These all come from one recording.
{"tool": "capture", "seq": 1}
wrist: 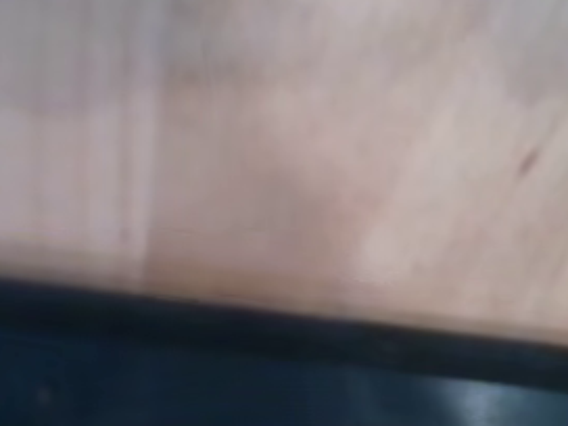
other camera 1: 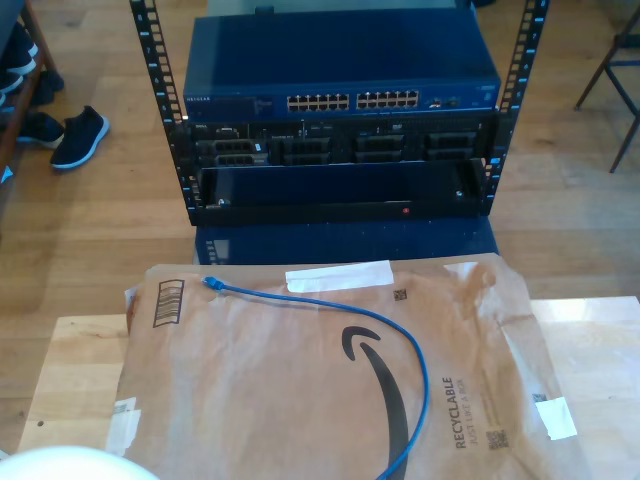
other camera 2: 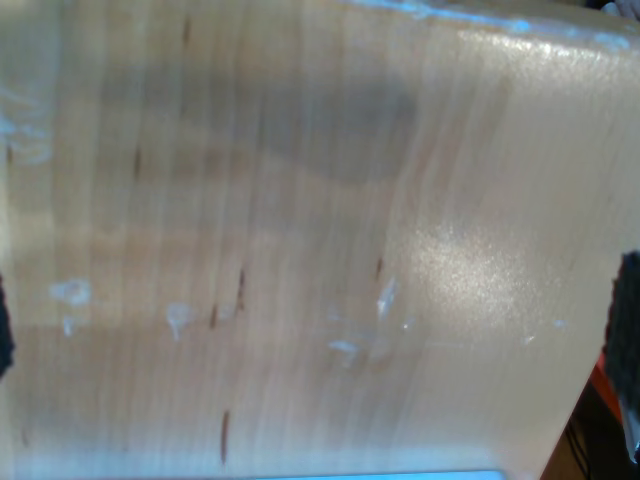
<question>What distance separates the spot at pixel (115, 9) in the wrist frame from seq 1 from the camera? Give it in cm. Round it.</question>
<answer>11</answer>
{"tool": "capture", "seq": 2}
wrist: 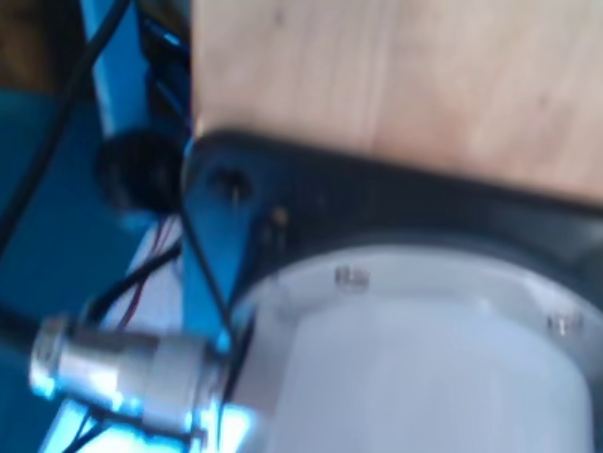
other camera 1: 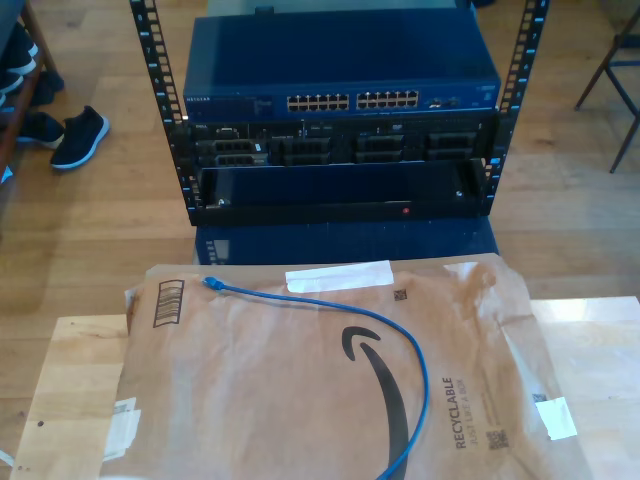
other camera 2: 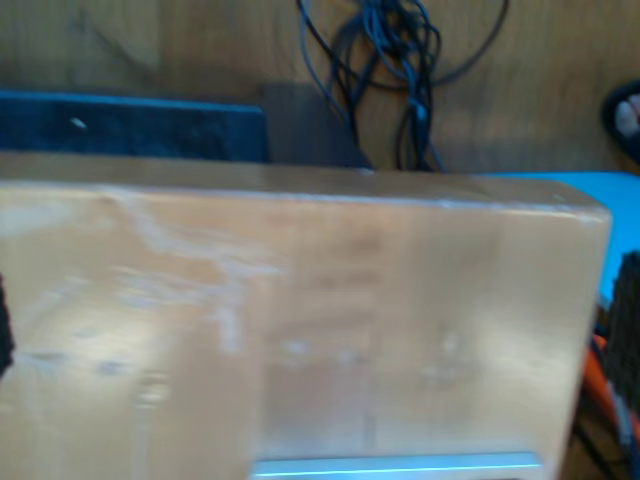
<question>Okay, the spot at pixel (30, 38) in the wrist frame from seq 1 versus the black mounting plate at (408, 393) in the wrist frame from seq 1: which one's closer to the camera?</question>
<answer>spot at pixel (30, 38) in the wrist frame from seq 1</answer>
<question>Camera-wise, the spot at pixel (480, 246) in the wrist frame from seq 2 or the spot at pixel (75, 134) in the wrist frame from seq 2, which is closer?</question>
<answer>spot at pixel (480, 246) in the wrist frame from seq 2</answer>
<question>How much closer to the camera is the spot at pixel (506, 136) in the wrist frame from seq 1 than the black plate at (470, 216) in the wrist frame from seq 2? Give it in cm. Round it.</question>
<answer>10</answer>
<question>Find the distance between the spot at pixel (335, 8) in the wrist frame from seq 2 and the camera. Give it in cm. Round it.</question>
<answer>19</answer>
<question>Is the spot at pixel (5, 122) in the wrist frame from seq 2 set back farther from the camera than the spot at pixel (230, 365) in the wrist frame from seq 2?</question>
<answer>Yes.</answer>
